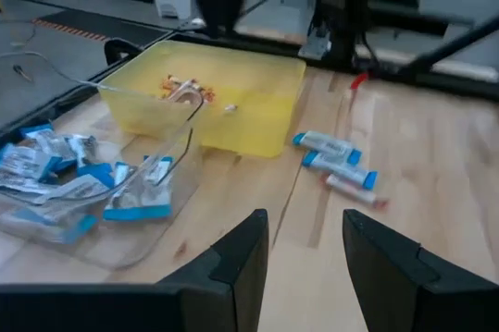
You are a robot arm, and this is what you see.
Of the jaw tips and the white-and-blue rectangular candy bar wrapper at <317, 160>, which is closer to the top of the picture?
the white-and-blue rectangular candy bar wrapper at <317, 160>
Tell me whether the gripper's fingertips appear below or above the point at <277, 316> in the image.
above
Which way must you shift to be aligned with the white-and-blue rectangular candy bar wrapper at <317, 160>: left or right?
right
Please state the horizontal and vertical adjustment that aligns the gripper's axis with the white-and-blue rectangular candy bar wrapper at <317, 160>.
right: 3.8 cm / down: 6.7 cm
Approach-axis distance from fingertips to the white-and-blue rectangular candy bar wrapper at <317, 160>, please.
approximately 27.5 cm
